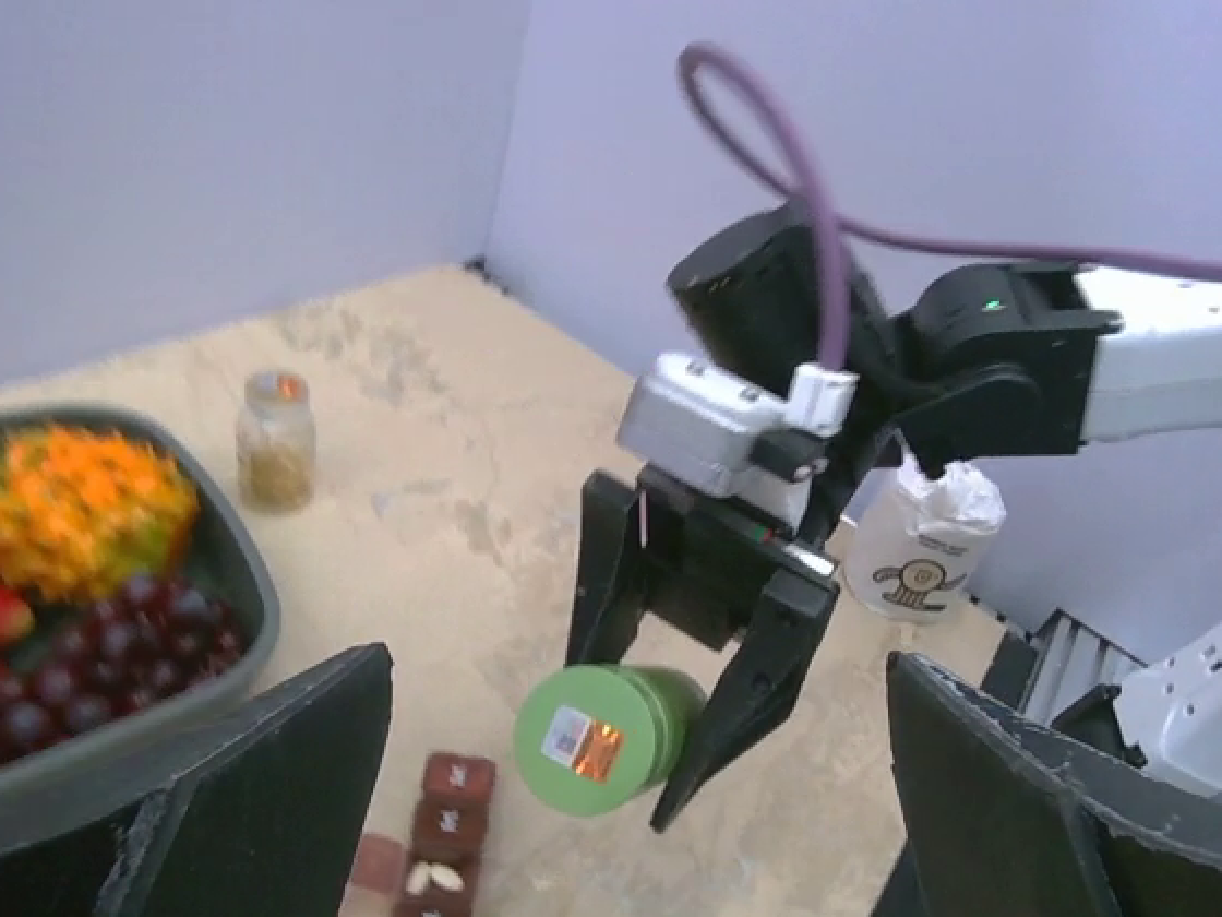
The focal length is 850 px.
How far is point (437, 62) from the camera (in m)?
0.77
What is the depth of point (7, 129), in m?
0.53
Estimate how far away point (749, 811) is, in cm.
55.1
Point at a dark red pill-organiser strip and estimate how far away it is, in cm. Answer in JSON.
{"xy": [433, 874], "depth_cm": 45.1}
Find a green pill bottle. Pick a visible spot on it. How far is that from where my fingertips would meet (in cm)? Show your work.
Where the fingertips would meet: pixel (634, 671), depth ≈ 14.8 cm
Green pill bottle: pixel (603, 730), depth ≈ 28.6 cm
Forward = object depth - fingertip depth = 28.6 - 14.8 = 13.8 cm
Right of the fingertips ≈ -1.8 cm
Down from the fingertips ≈ 4.3 cm
Distance = sqrt(forward^2 + right^2 + down^2) = sqrt(13.8^2 + (-1.8)^2 + 4.3^2) = 14.6 cm
